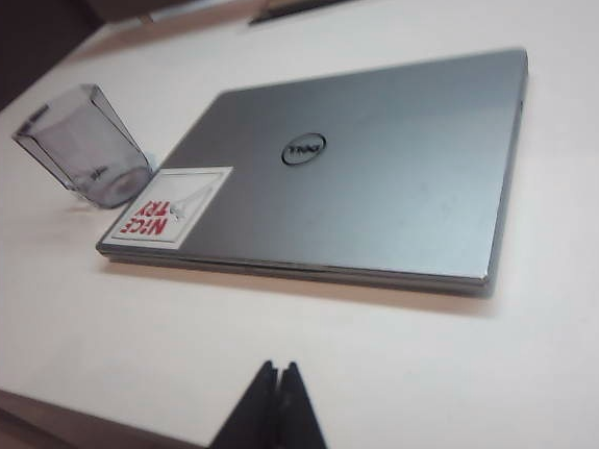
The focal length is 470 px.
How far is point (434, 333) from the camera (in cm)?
25.5
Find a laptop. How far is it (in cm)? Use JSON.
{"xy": [367, 177], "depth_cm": 33.9}
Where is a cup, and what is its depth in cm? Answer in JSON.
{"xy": [75, 135], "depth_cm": 41.9}
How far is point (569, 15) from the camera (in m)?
0.43
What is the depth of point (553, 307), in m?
0.24
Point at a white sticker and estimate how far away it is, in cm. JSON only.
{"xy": [166, 211], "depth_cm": 40.2}
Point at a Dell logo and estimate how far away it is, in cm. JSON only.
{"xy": [306, 146], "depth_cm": 39.5}
